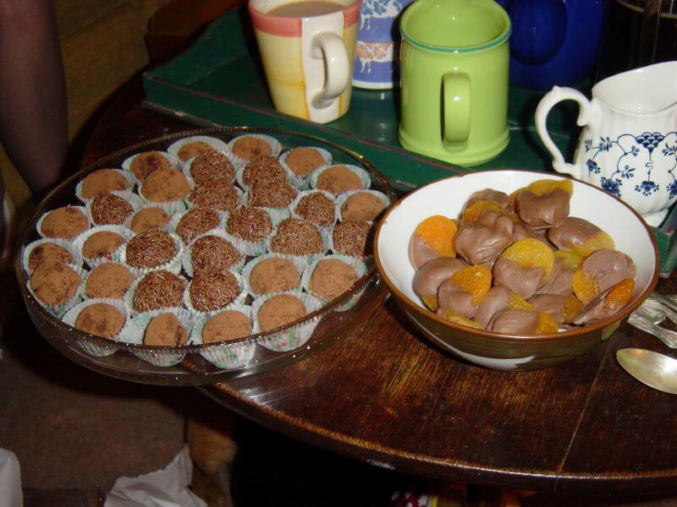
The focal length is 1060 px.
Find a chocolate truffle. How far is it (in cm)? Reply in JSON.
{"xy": [296, 238], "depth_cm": 80.0}
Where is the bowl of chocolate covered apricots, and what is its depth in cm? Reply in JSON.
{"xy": [516, 266], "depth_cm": 65.0}
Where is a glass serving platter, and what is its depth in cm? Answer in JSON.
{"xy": [195, 357], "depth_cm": 69.6}
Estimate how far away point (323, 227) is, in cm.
82.4
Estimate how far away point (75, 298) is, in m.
0.784
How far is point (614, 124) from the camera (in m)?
0.716
